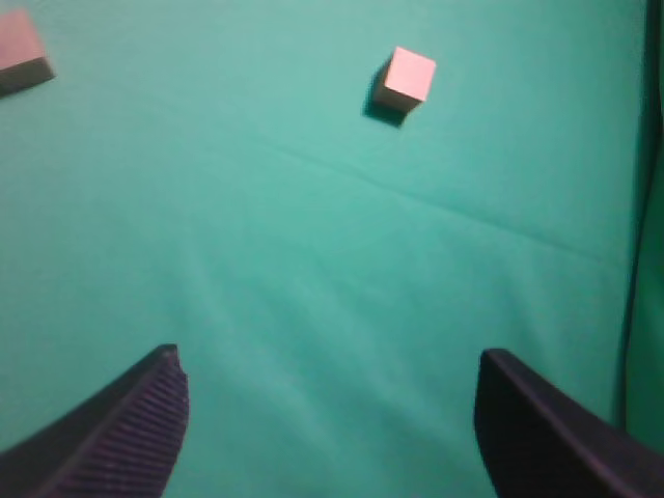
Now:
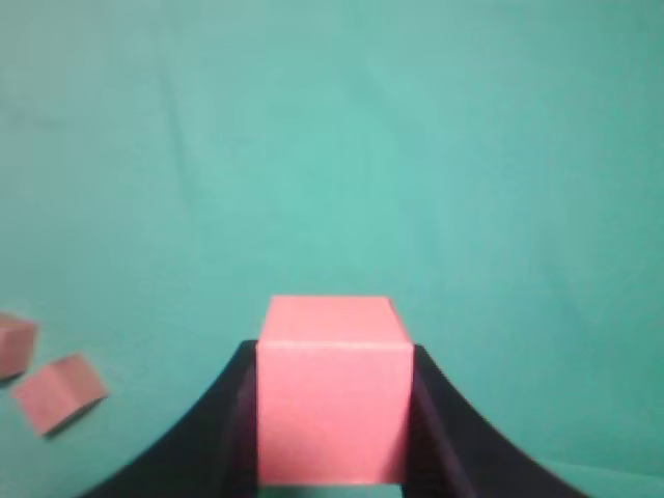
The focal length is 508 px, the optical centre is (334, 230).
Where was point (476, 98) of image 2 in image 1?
out of view
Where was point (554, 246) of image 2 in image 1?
[425, 38]
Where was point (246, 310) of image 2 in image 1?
[176, 37]
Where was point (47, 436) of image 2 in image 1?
out of view
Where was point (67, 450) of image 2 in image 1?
out of view
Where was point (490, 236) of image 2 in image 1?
[383, 21]
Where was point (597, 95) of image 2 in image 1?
out of view
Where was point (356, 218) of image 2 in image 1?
out of view
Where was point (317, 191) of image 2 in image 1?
out of view
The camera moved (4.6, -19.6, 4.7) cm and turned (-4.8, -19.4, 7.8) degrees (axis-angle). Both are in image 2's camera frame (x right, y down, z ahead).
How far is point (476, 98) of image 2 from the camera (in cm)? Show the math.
Match in image 1: out of view, so can't triangulate
Estimated depth ≈ 28.4 cm
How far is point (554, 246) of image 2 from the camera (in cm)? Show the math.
Match in image 1: (425, 38)
Lens distortion: small
Without the rotation = (425, 38) rotated by (4.8, 19.4, -7.8) degrees = (593, -66)
Shift in y = -66 − 246 = -312 px
Pixels from centre = -66 − 230 = -296 px
Depth = (focal length × move down − pixels from centre × move ahead) / shift = (508 × (-19.6) − (-296) × 4.7) / (-312) = (-9956.8 − (-1391.2)) / (-312) = -8565.6 / (-312) = 27.5 cm
